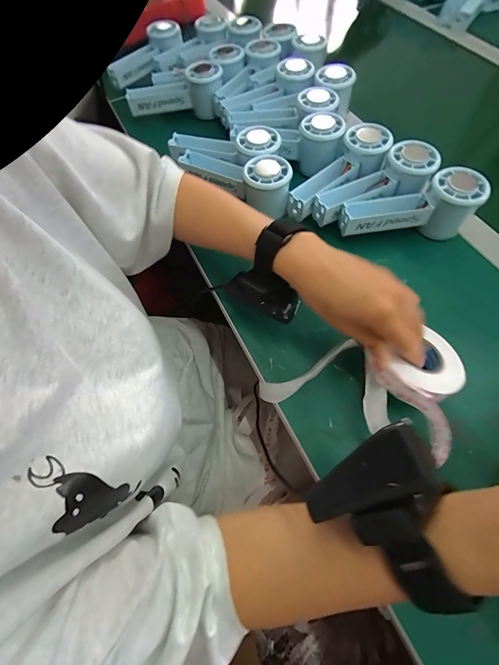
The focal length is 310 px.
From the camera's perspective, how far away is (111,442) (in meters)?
0.203

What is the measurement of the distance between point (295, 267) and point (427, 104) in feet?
2.686

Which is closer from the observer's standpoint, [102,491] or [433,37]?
[102,491]

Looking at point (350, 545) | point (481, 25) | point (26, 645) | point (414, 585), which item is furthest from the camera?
point (481, 25)

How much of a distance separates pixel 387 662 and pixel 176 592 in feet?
2.320

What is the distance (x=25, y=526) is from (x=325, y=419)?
22.6 cm

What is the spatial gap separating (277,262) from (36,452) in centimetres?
21.4

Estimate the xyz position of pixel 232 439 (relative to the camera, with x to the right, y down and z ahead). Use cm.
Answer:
(-2.4, 15.3, 44.0)

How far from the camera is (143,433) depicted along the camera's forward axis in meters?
0.226

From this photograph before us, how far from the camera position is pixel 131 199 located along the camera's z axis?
29.3cm

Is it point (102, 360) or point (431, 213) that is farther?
point (431, 213)

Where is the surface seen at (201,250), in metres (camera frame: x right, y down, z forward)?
(-0.060, -0.103, 0.386)

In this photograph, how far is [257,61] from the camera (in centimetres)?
48.3

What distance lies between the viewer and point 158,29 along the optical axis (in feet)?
1.737

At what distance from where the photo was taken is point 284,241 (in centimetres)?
26.2

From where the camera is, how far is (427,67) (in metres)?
0.692

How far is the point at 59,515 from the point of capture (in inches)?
5.96

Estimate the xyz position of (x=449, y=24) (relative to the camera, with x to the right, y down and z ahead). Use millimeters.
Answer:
(391, -604, 600)

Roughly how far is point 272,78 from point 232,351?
423 millimetres

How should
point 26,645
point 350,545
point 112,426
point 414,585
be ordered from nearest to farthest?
point 26,645 < point 414,585 < point 350,545 < point 112,426

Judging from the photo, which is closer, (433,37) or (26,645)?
(26,645)

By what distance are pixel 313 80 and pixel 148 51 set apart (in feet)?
1.018

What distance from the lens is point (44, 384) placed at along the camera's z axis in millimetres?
179
